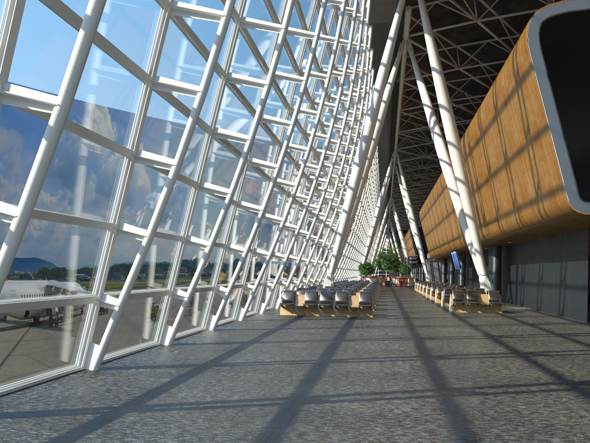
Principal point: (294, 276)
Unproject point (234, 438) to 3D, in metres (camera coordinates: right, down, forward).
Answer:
(-0.55, 1.47, 4.63)

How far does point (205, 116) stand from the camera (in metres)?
9.86

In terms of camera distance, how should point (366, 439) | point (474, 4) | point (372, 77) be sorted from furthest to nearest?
point (372, 77)
point (474, 4)
point (366, 439)

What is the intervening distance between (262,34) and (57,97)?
26.3 ft

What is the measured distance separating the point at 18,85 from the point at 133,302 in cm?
447

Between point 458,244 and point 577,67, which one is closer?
point 577,67

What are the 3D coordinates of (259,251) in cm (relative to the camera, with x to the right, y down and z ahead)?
(-109, -78, 1560)

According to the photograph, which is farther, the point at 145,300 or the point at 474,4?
the point at 474,4

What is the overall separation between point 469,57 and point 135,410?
35618 millimetres

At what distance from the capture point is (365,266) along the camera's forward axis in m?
55.5

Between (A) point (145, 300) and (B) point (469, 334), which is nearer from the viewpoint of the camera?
(A) point (145, 300)

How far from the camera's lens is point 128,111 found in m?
7.27

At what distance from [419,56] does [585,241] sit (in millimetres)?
24369

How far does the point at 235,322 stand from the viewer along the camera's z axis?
15.1 metres

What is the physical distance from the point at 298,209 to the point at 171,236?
11.6 metres

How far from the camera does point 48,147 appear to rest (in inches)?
189

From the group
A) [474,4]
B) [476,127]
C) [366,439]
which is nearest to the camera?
[366,439]

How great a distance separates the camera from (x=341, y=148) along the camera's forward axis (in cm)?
2843

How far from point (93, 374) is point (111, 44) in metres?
4.51

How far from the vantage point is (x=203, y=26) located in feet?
28.8

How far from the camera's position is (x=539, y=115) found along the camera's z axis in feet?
44.0

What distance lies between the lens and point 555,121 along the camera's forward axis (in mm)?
12989

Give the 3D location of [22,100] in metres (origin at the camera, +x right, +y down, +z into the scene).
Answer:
(-2.63, -1.70, 4.90)
